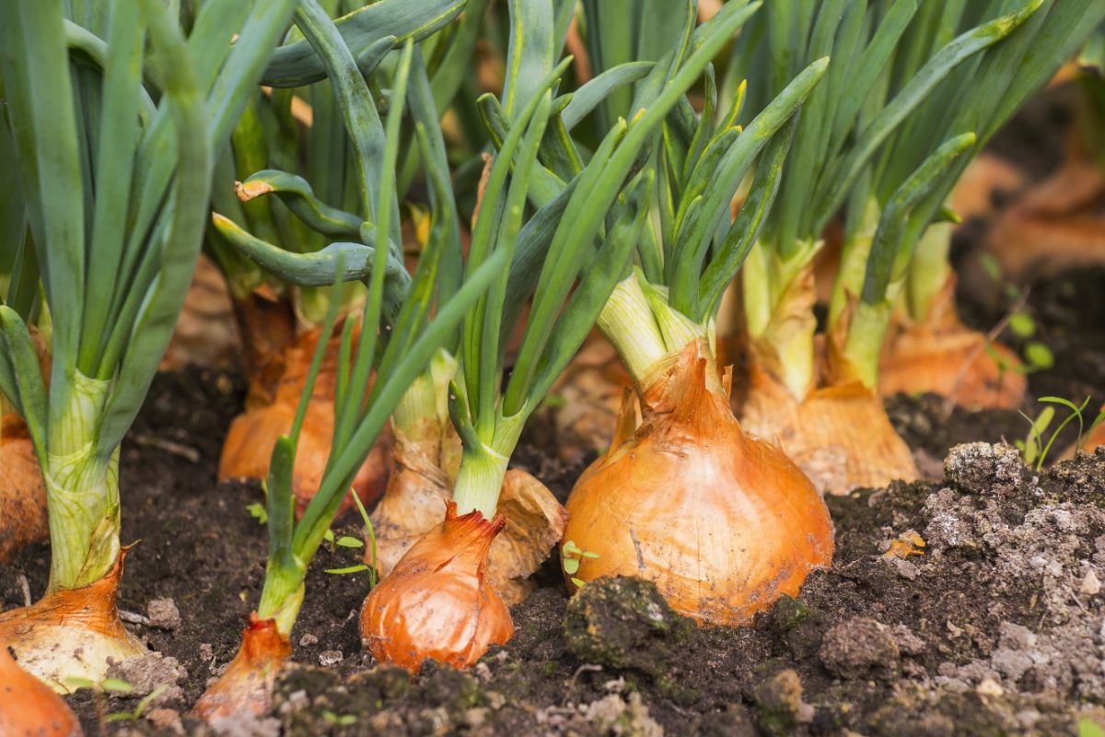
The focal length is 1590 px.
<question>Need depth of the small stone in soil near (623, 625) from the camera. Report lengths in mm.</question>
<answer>437</answer>
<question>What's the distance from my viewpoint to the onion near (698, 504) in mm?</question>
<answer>471</answer>
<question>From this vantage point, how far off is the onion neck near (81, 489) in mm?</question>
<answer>464</answer>
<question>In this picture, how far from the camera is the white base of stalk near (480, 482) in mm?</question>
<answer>476</answer>
